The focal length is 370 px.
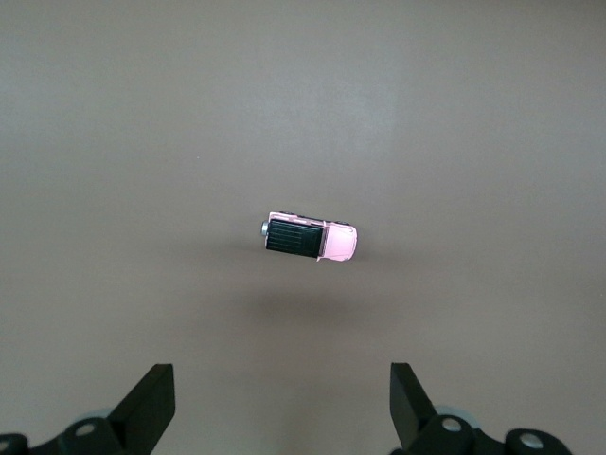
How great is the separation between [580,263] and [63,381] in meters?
0.811

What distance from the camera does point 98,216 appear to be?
534mm

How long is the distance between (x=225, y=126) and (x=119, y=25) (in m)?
0.191

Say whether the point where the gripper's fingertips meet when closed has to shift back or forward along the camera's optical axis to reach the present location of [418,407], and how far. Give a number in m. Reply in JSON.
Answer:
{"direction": "back", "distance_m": 0.049}

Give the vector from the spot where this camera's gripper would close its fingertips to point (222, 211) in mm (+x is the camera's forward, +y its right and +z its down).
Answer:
(362, -109, -91)

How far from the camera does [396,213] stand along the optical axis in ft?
1.706

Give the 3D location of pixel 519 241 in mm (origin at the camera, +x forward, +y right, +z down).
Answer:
(522, 305, 14)

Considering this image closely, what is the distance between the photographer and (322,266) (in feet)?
1.762

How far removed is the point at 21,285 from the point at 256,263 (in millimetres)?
365

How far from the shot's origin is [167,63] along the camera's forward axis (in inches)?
19.38

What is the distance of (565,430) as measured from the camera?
0.573 m

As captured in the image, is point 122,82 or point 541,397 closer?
point 122,82

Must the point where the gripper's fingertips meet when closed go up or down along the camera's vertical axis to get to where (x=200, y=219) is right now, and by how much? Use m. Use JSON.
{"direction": "up", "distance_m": 0.080}

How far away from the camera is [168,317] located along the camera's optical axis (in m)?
0.559

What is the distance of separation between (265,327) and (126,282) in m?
0.220

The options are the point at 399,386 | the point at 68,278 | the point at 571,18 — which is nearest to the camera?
the point at 399,386

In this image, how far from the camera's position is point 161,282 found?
549 mm

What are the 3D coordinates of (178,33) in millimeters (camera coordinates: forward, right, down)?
(485, -170, -264)

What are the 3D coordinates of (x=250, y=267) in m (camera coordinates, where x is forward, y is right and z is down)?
(0.541, -0.082, 0.053)

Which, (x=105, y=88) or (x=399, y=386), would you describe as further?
(x=105, y=88)

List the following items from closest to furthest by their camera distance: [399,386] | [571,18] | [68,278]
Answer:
[399,386]
[571,18]
[68,278]

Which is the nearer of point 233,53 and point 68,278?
point 233,53

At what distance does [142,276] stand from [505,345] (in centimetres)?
55.7

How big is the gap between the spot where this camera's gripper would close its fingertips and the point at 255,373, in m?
0.444

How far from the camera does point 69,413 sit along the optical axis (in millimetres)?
592

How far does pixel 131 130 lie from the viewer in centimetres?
51.0

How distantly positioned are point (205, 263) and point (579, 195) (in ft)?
1.768
